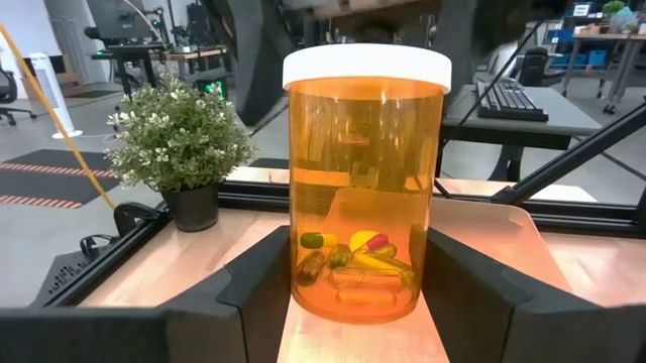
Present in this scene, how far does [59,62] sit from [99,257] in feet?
20.334

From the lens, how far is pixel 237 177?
0.656m

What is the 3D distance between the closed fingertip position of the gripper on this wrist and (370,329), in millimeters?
260

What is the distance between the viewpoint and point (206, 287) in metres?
0.066

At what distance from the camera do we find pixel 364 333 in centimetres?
32.9

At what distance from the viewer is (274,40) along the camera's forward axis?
0.160 m

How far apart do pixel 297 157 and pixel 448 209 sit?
15.60 inches

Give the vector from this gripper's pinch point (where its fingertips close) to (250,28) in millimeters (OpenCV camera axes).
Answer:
(-44, -90, 39)

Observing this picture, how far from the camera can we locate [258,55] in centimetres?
14.3

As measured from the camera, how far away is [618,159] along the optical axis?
2.795 meters

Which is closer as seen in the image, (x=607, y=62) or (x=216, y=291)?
(x=216, y=291)

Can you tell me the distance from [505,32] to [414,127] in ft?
0.328

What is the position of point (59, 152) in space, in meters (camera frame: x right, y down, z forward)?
(-2.647, -0.314, 3.210)

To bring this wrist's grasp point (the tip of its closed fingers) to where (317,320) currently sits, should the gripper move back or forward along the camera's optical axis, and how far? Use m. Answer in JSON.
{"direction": "forward", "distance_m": 0.235}

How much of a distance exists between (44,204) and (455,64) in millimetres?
2966

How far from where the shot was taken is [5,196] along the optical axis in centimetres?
238.7

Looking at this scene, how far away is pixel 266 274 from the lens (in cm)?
7.4

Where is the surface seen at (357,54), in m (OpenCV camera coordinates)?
(0.007, -0.028, 0.070)

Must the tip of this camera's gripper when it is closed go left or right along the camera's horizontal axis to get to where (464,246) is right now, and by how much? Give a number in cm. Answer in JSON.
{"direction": "right", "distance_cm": 2.7}

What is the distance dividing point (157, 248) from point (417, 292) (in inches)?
17.83

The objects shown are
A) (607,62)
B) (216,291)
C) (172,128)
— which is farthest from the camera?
(607,62)

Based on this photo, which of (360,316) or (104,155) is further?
(104,155)

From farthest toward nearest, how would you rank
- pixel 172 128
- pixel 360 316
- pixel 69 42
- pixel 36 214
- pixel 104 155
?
pixel 69 42 → pixel 104 155 → pixel 36 214 → pixel 172 128 → pixel 360 316

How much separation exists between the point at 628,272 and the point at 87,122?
16.065ft

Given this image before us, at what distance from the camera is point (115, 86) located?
527.7cm

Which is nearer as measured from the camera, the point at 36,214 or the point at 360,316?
the point at 360,316

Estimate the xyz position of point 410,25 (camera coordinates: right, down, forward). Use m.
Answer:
(0.045, -0.084, 0.173)
